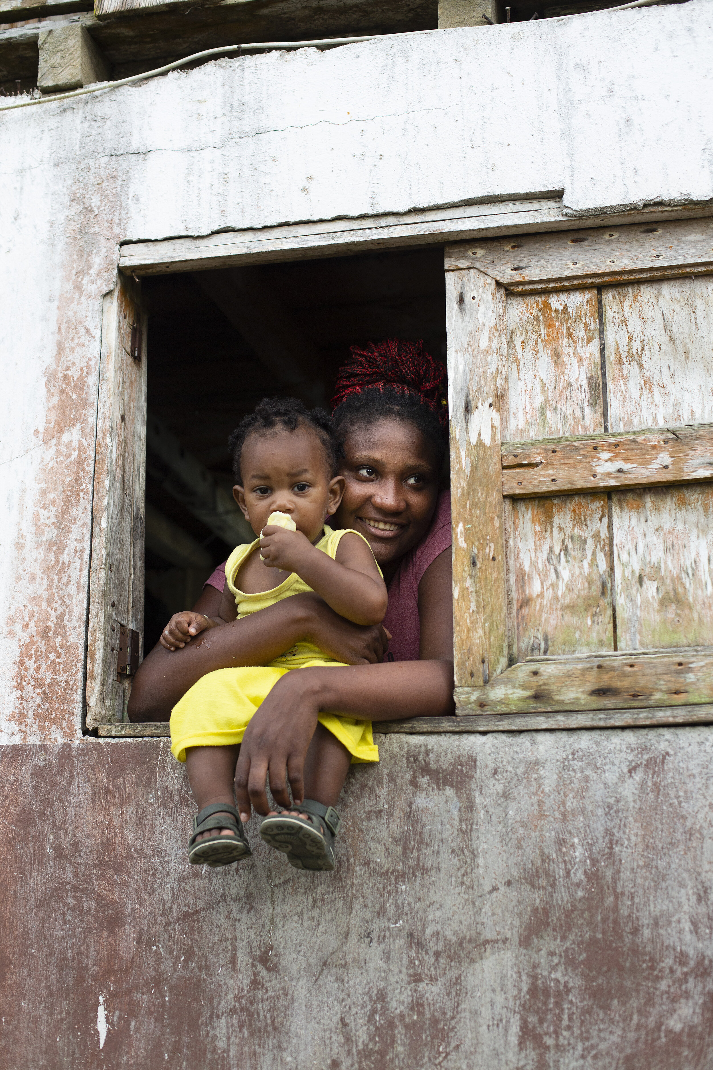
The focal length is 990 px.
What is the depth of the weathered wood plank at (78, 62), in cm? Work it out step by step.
Opposite edges: (38, 64), (109, 65)
Physical size ≈ 25.2 cm
Size in the image = sqrt((109 - 38)^2 + (65 - 64)^2) = 71 px
Distance = focal length * physical size / size in the image = 990 * 25.2 / 71 = 351.4 cm
